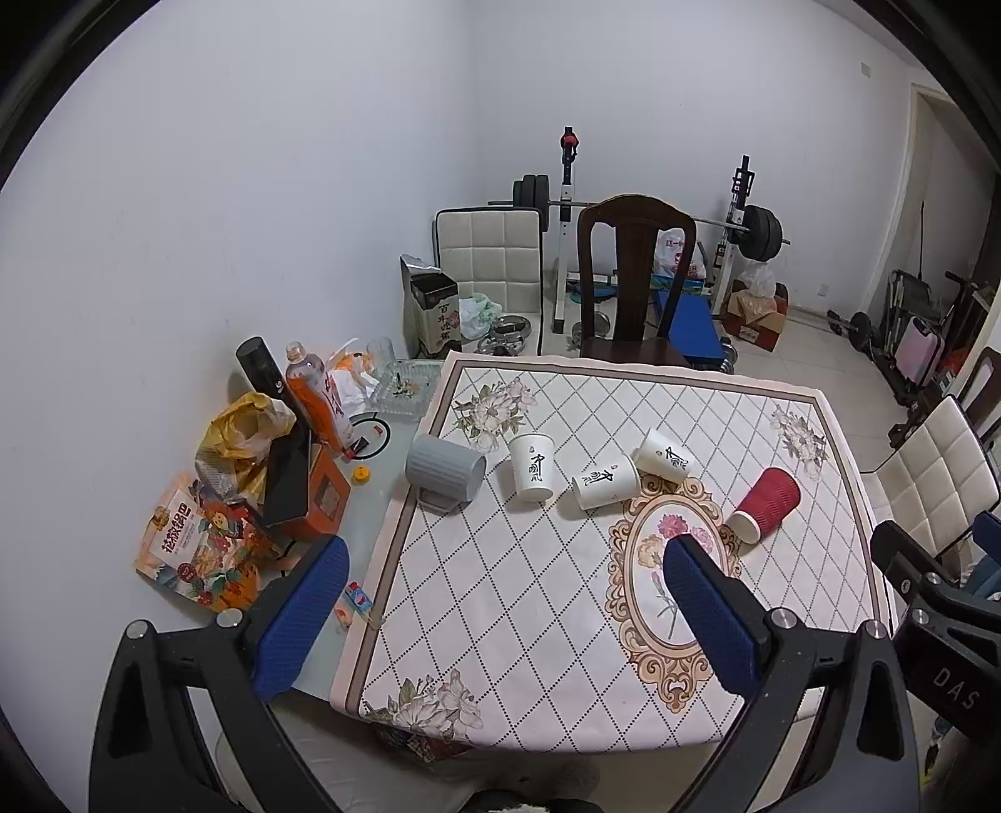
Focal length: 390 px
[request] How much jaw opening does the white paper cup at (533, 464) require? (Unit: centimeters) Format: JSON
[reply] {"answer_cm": 6.1}
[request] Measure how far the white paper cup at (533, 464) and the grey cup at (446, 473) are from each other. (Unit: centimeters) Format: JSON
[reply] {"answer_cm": 12.7}
